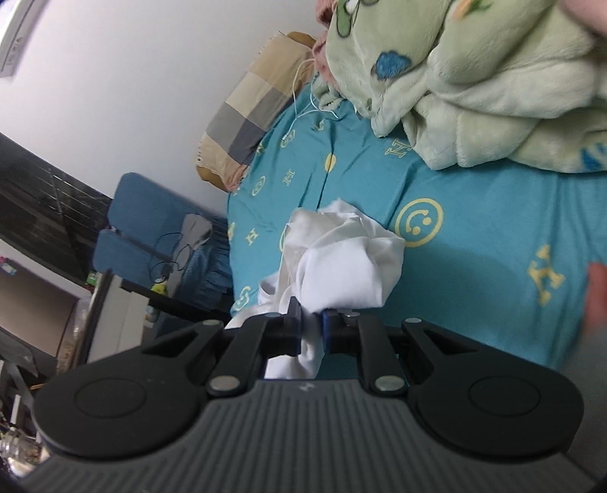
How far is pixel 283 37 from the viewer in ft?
3.35

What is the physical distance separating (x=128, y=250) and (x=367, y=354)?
5.539 ft

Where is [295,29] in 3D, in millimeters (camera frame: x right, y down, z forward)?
(-62, -991, 1086)

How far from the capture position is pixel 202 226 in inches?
50.85

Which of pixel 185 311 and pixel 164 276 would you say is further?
pixel 164 276

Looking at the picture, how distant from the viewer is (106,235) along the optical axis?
132.5cm

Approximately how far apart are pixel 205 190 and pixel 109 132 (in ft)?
2.12

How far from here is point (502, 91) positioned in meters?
0.19

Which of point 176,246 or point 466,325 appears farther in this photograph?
point 176,246

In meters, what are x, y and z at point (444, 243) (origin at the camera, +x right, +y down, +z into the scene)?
(0.164, 0.009, 0.312)

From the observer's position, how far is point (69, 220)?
1.34 m

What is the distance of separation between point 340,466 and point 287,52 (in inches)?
49.87

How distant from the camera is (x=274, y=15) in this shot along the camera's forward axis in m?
1.03

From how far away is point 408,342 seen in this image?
83mm

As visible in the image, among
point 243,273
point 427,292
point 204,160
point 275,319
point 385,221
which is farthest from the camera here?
point 204,160

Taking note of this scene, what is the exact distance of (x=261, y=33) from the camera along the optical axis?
1.07m

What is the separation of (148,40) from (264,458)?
1538mm

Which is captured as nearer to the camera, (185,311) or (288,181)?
(288,181)

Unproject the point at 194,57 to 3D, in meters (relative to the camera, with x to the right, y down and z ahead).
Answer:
(-0.537, -0.849, 1.064)

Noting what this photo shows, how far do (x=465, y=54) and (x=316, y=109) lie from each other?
0.70 metres

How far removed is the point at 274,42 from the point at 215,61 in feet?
0.98

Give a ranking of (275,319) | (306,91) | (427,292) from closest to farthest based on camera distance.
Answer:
(275,319) < (427,292) < (306,91)

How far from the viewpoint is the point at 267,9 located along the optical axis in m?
1.01
